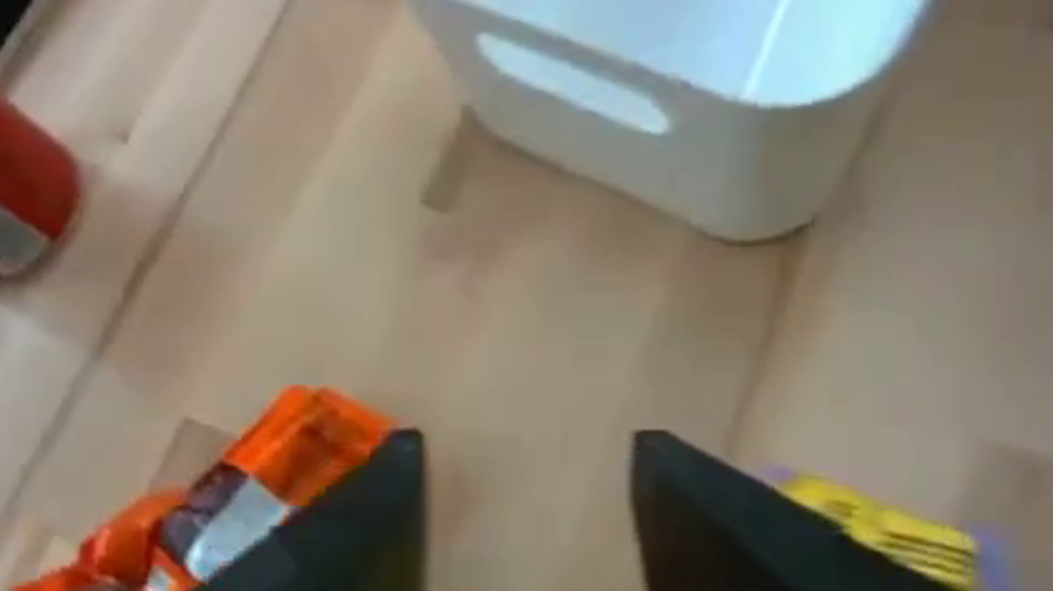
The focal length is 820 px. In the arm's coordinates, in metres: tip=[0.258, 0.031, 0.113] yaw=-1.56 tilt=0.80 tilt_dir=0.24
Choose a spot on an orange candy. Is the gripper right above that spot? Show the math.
Orange candy: pixel (237, 501)
Where the gripper would land: (604, 573)
Gap right in the image ~ -0.095 m
Gap up in the image ~ 0.019 m
Image right, in the arm's axes = (cos(yaw), sin(yaw)) = (cos(-1.56), sin(-1.56)) = (0.011, -1.000)
Image up, in the arm's axes = (-sin(yaw), cos(yaw)) = (1.000, 0.011)
Move = gap right * image right + gap up * image up = -0.095 * (0.011, -1.000) + 0.019 * (1.000, 0.011) = (0.018, 0.095) m
Target = tip + move = (0.258, 0.031) + (0.018, 0.095) = (0.276, 0.126) m
Length of the move = sqrt(0.018**2 + 0.095**2) = 0.097 m
Lined up (within 0.02 m)? 0.097 >= 0.02, so no
